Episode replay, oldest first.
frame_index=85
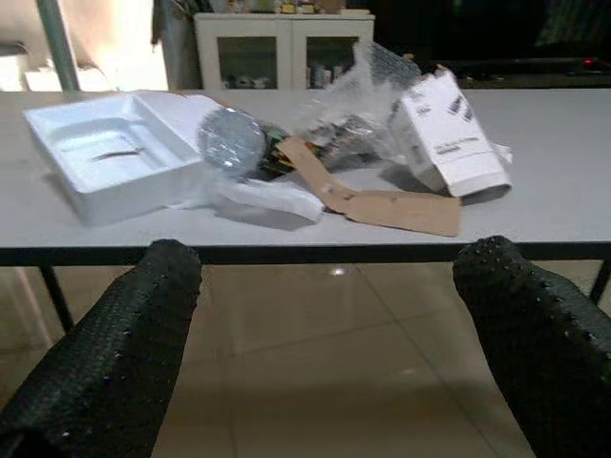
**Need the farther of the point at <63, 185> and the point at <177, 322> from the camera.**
The point at <63, 185>.

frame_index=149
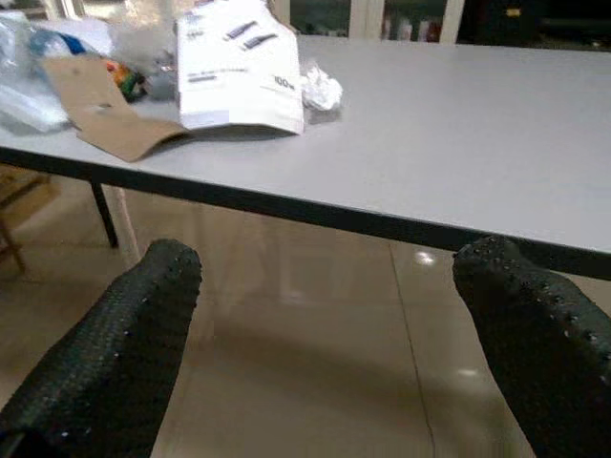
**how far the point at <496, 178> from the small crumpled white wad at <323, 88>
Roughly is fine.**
16 centimeters.

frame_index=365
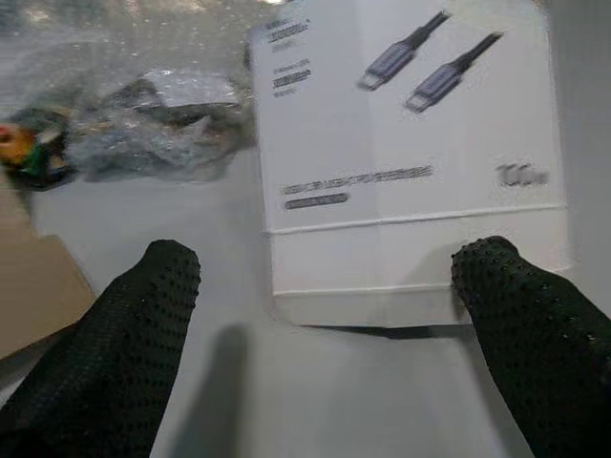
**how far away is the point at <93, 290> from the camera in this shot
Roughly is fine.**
14 centimeters.

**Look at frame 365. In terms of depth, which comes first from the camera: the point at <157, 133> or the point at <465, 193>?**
The point at <465, 193>.

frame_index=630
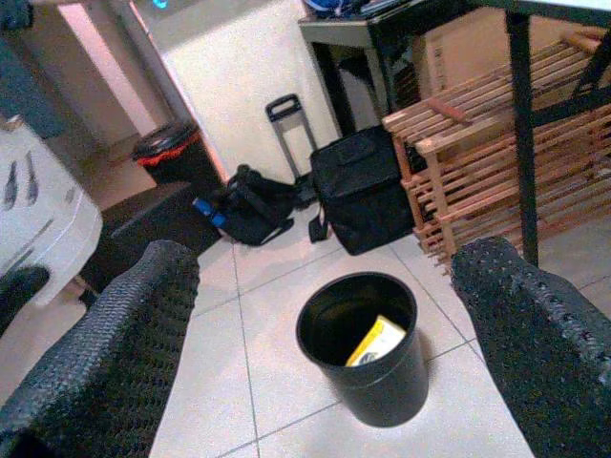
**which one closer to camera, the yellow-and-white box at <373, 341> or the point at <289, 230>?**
The yellow-and-white box at <373, 341>.

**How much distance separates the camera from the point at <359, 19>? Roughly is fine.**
93 centimeters.

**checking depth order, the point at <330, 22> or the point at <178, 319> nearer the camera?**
The point at <178, 319>.

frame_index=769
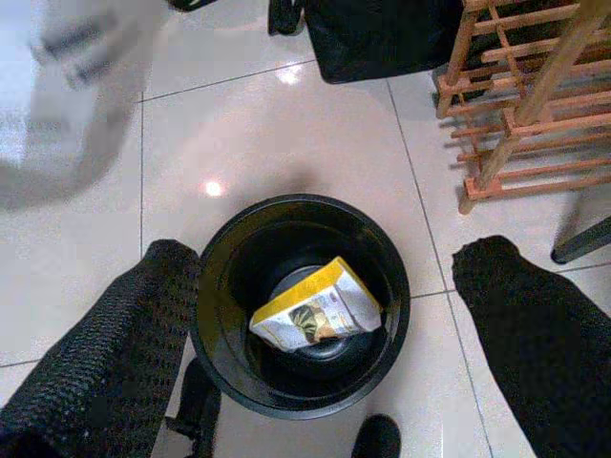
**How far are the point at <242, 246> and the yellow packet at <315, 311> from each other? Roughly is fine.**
13 centimeters.

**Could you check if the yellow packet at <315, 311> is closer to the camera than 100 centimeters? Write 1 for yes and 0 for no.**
1

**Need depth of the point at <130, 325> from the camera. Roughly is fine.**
7 centimeters.

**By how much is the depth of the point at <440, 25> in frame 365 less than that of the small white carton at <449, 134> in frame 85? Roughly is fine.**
22 centimeters.

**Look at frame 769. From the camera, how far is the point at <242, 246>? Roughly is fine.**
51 centimeters.

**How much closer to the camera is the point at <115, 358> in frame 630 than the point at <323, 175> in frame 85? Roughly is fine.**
26 centimeters.

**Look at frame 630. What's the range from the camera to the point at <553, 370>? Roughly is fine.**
6 centimeters.

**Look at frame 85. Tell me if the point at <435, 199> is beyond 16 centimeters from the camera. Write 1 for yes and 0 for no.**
1

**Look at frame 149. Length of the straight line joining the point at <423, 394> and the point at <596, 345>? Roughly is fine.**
89 centimeters.

